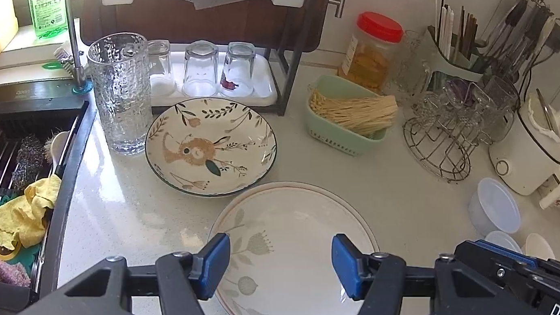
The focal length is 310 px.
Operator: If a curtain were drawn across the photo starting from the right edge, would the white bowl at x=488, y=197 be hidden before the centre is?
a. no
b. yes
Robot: b
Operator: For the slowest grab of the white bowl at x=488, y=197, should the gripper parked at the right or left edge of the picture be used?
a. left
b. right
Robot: a
